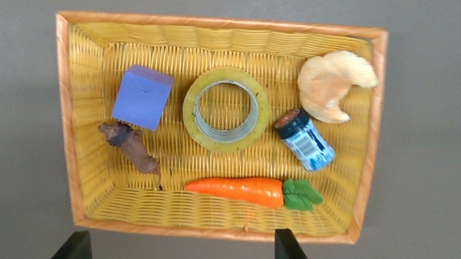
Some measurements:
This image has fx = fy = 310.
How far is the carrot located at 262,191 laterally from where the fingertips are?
4 inches right

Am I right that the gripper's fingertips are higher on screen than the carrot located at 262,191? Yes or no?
no

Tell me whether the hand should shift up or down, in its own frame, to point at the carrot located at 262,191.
down

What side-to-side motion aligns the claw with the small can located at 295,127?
5 inches right

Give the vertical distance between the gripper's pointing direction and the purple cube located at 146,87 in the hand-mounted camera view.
3 inches up

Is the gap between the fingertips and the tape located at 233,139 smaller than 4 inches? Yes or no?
no

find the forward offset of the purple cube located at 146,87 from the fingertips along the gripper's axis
9 inches

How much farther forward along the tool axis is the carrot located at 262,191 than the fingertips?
11 inches

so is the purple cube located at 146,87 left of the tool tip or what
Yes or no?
yes

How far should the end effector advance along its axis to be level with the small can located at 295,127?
10 inches

